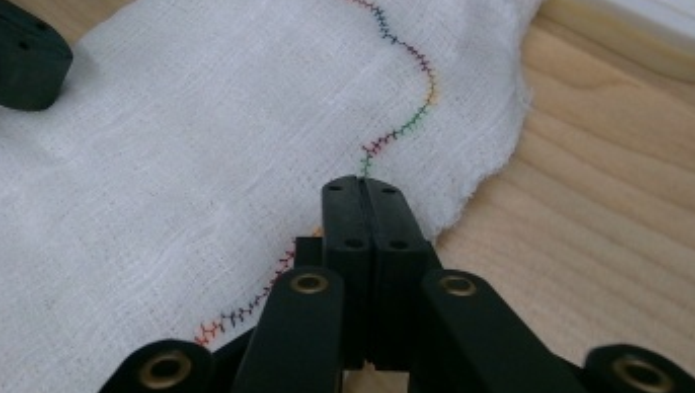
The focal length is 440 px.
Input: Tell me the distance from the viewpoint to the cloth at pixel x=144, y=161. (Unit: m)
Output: Roughly 0.142 meters.
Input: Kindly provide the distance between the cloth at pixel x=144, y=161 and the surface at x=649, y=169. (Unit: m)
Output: Roughly 0.154 meters.
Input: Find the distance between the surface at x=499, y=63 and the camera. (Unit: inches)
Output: Roughly 5.6 inches.
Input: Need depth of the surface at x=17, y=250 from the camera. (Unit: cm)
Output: Roughly 12.8 centimeters.
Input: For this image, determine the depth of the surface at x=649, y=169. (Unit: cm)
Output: Roughly 12.9 centimeters.
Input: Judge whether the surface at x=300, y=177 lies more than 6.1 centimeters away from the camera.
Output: Yes.
